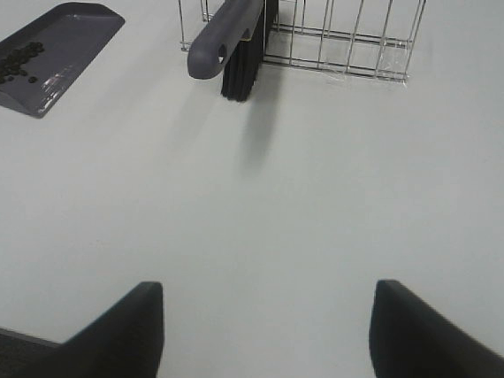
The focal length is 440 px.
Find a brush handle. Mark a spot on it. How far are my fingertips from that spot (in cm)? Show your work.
Where the fingertips would meet: pixel (267, 312), depth ≈ 12.0 cm
Brush handle: pixel (232, 26), depth ≈ 39.9 cm
Forward = object depth − fingertip depth = 39.9 − 12.0 = 27.9 cm
Right of the fingertips ≈ -3.1 cm
Down from the fingertips ≈ -18.5 cm
Straight-line distance = √(forward² + right² + down²) = √(27.9² + (-3.1)² + (-18.5)²) = 33.6 cm
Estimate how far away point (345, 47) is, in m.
0.613
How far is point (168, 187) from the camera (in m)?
0.443
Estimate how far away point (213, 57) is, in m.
0.362
